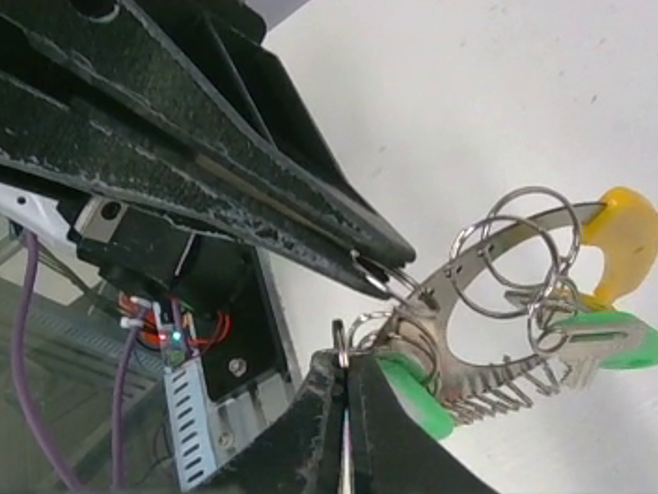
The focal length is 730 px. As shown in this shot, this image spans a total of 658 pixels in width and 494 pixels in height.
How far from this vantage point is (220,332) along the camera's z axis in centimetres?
57.6

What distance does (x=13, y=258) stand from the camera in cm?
88.5

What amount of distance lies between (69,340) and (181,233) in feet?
2.144

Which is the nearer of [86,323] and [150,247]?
[150,247]

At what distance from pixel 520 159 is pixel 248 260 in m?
0.227

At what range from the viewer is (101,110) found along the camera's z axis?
0.475 ft

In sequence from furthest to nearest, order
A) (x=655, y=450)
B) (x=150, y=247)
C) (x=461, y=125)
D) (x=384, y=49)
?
1. (x=384, y=49)
2. (x=461, y=125)
3. (x=150, y=247)
4. (x=655, y=450)

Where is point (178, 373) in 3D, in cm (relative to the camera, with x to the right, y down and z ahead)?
(-12.4, 10.5, 59.9)

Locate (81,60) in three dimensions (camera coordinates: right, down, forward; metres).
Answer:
(-0.046, -0.035, 0.139)

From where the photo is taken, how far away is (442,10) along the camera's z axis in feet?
1.991

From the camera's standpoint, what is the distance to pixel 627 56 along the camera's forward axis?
1.609ft

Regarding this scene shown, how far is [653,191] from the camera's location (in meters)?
0.439

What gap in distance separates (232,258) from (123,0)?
1.445 ft

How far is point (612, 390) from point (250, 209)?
32.0cm

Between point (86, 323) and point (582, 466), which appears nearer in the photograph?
point (582, 466)

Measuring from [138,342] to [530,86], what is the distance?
39.0 cm

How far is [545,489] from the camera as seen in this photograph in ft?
1.304

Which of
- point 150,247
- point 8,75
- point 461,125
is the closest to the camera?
point 8,75

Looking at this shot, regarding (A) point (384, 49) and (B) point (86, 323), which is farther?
(B) point (86, 323)

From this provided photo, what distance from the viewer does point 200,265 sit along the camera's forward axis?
1.802ft

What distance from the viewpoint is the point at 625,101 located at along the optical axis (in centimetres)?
47.6

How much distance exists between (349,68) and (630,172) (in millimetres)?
276

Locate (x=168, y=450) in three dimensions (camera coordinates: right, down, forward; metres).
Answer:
(-0.129, 0.164, 0.581)
